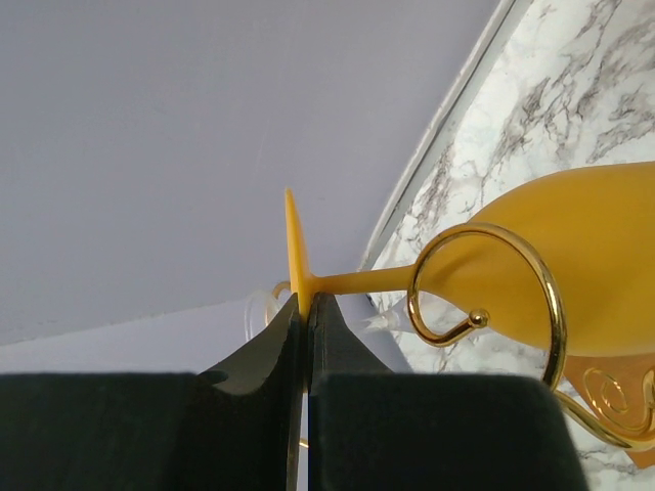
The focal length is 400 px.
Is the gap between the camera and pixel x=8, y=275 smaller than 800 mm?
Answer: yep
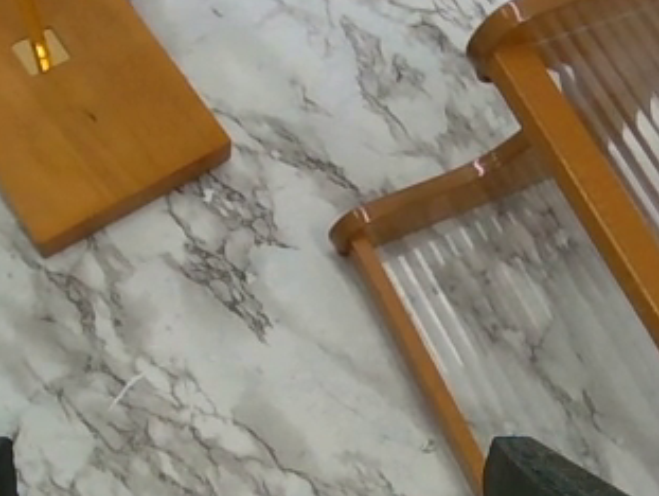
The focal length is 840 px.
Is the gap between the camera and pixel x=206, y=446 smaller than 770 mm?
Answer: yep
